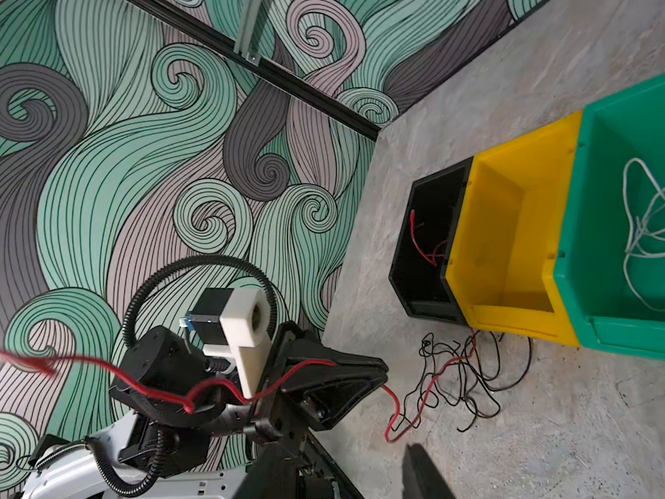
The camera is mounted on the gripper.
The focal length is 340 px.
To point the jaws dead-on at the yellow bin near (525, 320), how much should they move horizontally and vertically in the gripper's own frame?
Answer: Right: 174 millimeters / down: 98 millimeters.
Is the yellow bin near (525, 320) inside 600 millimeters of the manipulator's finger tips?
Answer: Yes.
